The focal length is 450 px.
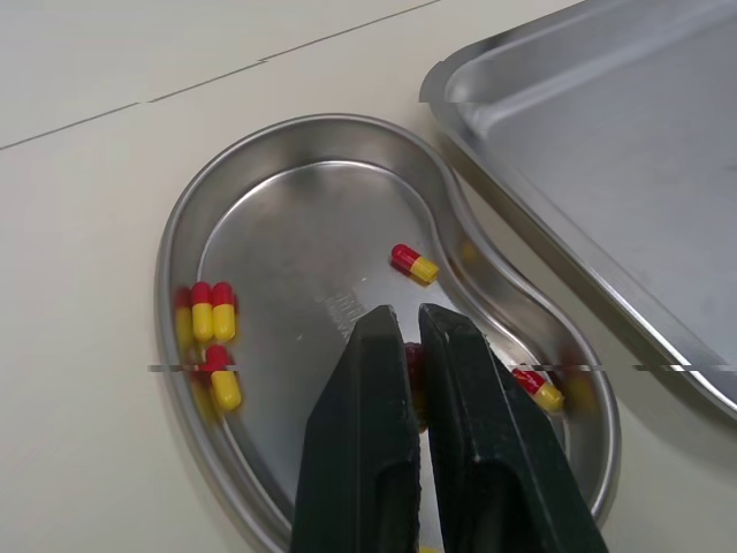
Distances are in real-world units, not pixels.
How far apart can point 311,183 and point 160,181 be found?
2.62 inches

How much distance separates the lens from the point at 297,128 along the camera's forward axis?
0.187 metres

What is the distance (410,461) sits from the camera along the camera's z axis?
0.058 meters

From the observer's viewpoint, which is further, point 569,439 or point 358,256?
point 358,256

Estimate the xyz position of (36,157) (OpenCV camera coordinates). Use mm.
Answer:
(-154, -53, 207)

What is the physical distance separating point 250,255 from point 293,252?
0.017 m

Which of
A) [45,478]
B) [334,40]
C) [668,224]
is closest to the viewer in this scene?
[45,478]

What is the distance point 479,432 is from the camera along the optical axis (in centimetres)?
6.1

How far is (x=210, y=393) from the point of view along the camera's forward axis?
144mm

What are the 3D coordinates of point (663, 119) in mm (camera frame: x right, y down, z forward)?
(143, -75, 220)

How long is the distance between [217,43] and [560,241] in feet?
0.714

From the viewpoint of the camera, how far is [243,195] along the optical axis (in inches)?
7.21

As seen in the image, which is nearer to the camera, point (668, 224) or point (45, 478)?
point (45, 478)

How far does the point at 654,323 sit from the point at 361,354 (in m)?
0.104

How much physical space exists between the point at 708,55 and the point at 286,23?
0.237 metres

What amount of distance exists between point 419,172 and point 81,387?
14.3cm

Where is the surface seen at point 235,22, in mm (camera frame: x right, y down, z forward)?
(-80, -148, 266)

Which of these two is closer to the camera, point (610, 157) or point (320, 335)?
point (320, 335)

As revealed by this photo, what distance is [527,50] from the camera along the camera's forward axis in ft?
0.714

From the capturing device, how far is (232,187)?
0.179m

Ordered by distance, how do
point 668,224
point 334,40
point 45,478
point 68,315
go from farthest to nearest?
point 334,40 > point 668,224 > point 68,315 > point 45,478

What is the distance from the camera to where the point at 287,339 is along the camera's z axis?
6.30 inches

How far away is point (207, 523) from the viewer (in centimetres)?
12.5
